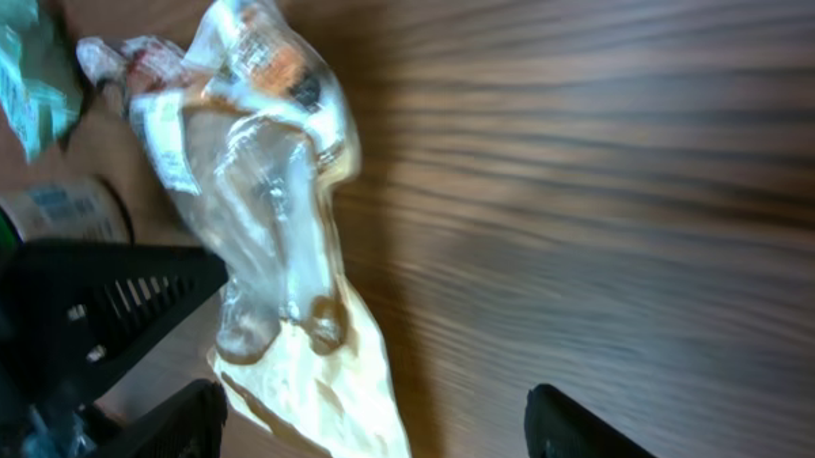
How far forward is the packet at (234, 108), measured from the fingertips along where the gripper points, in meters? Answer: The packet at (234, 108) lies ahead of the gripper tips, along the gripper axis, by 0.084 m.
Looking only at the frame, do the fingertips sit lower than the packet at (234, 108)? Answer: Yes.
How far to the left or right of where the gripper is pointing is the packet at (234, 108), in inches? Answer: I need to move sideways to line up with the packet at (234, 108), and the move is 2.0 in left.
